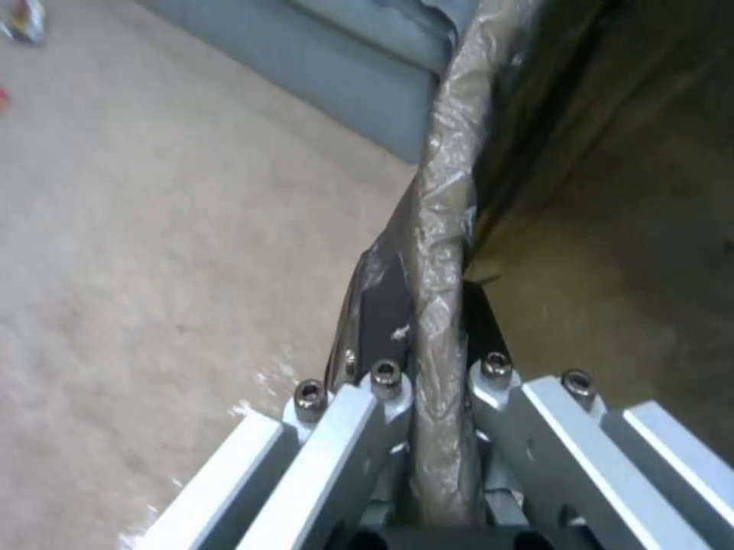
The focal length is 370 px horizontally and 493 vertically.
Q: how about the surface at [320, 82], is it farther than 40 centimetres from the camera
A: Yes
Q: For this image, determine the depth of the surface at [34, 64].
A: 62.6 centimetres.
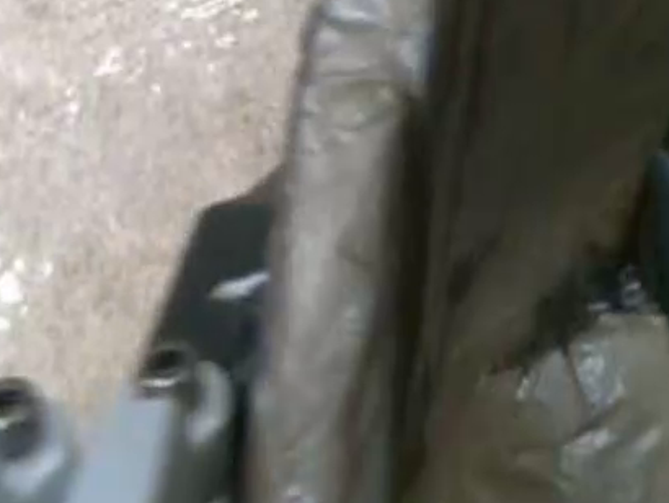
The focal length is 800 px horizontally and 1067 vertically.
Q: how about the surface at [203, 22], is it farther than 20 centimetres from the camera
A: Yes
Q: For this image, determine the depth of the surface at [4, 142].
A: 33.2 centimetres.
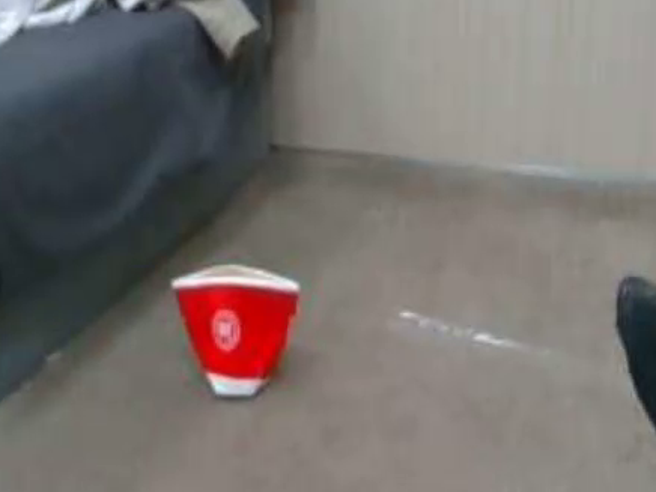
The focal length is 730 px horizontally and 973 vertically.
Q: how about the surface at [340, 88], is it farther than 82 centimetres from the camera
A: Yes
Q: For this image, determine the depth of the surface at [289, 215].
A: 121.0 centimetres.
